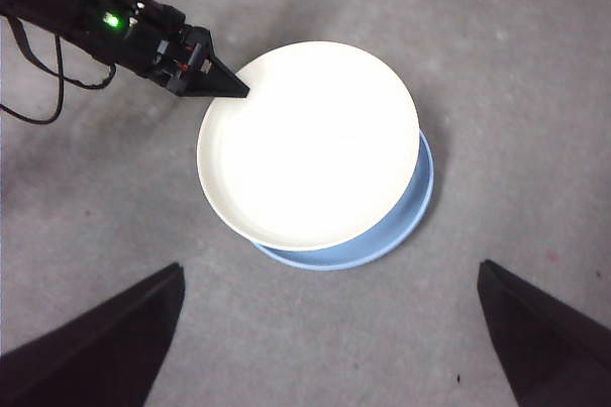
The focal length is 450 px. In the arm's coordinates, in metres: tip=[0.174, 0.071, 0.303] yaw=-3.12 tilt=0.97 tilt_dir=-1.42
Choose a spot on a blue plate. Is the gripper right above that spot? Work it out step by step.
Blue plate: pixel (382, 238)
Going straight down, the gripper lands at: (393, 403)
Offset right in the image ~ 0.000 m
Offset up in the image ~ 0.129 m
Image right, in the arm's axes = (cos(yaw), sin(yaw)) = (cos(-3.12), sin(-3.12)) = (-1.000, -0.022)
Image up, in the arm's axes = (-sin(yaw), cos(yaw)) = (0.022, -1.000)
Move = offset right * image right + offset up * image up = 0.000 * (-1.000, -0.022) + 0.129 * (0.022, -1.000) = (0.003, -0.129) m
Target = tip + move = (0.174, 0.071) + (0.003, -0.129) = (0.177, -0.058) m
Distance to move = sqrt(0.003**2 + (-0.129)**2) = 0.129 m
Lined up (within 0.02 m)? 0.129 >= 0.02, so no
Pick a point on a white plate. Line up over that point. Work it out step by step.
White plate: pixel (308, 159)
Going straight down, the gripper lands at: (393, 403)
Offset right in the image ~ -0.065 m
Offset up in the image ~ 0.202 m
Image right, in the arm's axes = (cos(yaw), sin(yaw)) = (cos(-3.12), sin(-3.12)) = (-1.000, -0.022)
Image up, in the arm's axes = (-sin(yaw), cos(yaw)) = (0.022, -1.000)
Move = offset right * image right + offset up * image up = -0.065 * (-1.000, -0.022) + 0.202 * (0.022, -1.000) = (0.069, -0.201) m
Target = tip + move = (0.174, 0.071) + (0.069, -0.201) = (0.243, -0.130) m
Distance to move = sqrt(0.069**2 + (-0.201)**2) = 0.213 m
Lined up before moving (within 0.02 m)? 0.213 >= 0.02, so no
